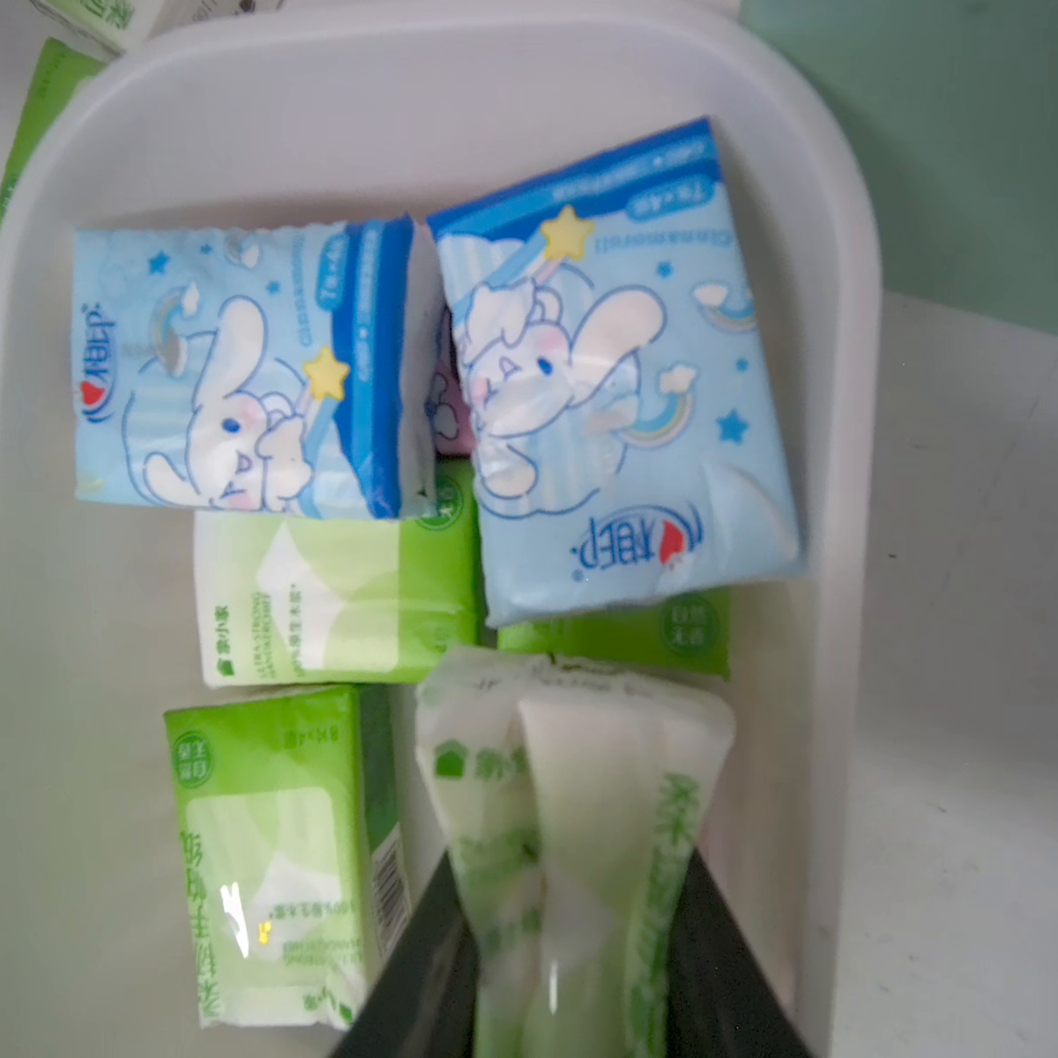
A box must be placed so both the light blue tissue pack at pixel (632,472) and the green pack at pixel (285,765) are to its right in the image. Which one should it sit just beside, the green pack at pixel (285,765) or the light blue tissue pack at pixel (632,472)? The green pack.
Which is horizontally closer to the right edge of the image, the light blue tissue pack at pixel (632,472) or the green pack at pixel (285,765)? The light blue tissue pack.
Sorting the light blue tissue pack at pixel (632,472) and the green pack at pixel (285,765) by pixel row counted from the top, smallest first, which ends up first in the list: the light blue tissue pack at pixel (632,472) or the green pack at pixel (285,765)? The light blue tissue pack.
